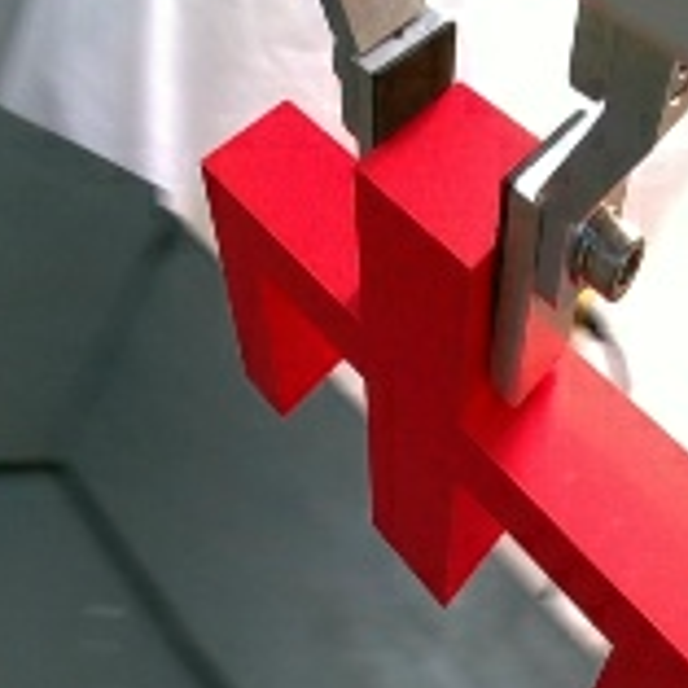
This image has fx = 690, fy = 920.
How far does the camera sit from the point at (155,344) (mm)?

622

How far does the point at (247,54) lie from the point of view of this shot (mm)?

687

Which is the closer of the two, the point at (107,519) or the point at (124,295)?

point at (107,519)

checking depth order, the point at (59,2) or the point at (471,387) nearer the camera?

point at (471,387)

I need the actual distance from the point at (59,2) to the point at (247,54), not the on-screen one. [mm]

302

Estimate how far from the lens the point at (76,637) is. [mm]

443

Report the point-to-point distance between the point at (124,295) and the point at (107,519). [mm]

168

